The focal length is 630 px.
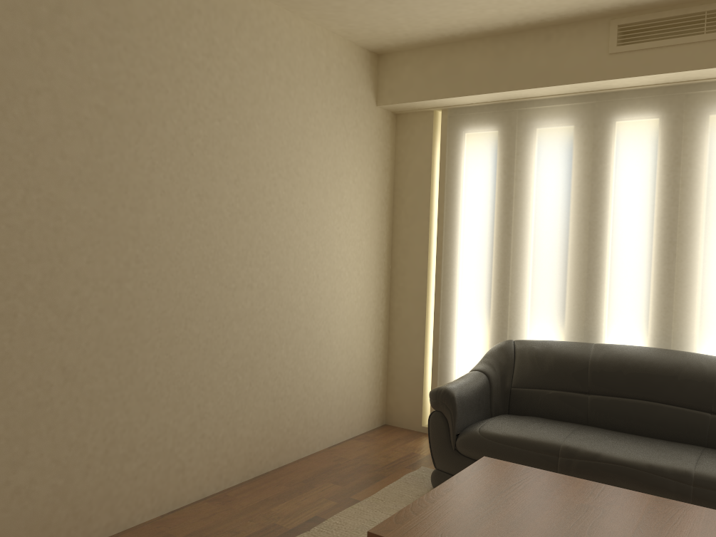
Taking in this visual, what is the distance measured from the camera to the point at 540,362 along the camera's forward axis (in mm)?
4153

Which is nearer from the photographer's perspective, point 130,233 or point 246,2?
point 130,233

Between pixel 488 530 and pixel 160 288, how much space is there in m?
2.04

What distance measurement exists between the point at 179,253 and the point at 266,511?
152 centimetres

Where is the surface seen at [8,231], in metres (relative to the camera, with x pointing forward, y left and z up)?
(2.70, 1.49, 0.16)

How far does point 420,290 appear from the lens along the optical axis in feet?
16.8

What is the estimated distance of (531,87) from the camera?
427cm

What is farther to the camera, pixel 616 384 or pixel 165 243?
pixel 616 384

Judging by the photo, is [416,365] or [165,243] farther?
[416,365]

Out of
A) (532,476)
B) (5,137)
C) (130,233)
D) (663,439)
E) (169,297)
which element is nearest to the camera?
(5,137)

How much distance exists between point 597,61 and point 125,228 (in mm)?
3044

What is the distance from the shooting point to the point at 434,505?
98.9 inches

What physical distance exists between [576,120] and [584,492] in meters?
2.66

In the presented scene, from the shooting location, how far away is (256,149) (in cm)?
391

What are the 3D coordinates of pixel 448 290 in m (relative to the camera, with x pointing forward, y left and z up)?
(4.96, -0.71, -0.18)

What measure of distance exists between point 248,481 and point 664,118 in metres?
3.52

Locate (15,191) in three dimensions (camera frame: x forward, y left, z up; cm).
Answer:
(272, 147, 33)

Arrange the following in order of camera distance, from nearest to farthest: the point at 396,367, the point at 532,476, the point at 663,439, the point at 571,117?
the point at 532,476
the point at 663,439
the point at 571,117
the point at 396,367

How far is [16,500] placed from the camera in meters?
2.78

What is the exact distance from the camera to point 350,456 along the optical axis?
4484 millimetres

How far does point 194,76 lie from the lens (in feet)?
11.4

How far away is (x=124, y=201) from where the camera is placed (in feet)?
10.4

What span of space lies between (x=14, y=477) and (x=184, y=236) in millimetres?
1412
